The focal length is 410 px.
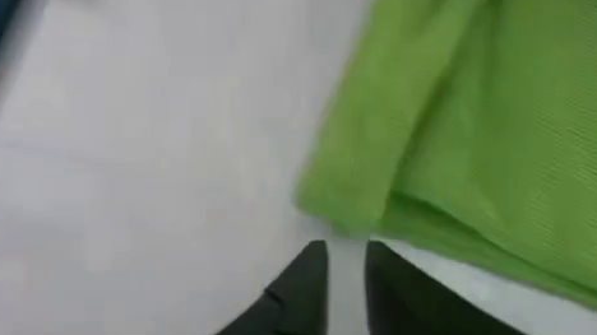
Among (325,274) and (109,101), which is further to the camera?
(109,101)

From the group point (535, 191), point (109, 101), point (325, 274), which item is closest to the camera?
point (325, 274)

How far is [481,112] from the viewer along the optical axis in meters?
0.16

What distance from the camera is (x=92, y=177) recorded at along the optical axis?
176 millimetres

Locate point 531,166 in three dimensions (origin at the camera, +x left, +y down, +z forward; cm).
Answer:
(-8.9, 0.0, 15.5)

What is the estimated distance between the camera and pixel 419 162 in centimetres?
15.9

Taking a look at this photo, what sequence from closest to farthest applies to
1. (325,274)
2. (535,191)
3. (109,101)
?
(325,274) → (535,191) → (109,101)

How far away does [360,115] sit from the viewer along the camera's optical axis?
6.58 inches

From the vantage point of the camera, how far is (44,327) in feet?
0.53

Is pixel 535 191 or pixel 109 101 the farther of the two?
pixel 109 101

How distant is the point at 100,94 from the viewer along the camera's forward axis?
0.19 metres

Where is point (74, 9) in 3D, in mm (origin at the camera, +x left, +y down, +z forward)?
(106, -75, 199)

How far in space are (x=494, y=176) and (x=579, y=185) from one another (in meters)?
0.03

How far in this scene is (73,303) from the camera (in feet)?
0.54

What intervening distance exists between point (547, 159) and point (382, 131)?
64 millimetres

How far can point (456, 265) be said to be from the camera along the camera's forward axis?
5.84 inches

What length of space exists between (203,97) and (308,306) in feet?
0.43

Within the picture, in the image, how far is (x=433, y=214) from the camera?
0.508 feet

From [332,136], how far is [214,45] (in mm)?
68

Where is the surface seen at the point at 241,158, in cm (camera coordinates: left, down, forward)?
(2.3, -0.3, 17.0)

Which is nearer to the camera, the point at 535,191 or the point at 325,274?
the point at 325,274

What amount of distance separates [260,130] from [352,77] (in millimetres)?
44
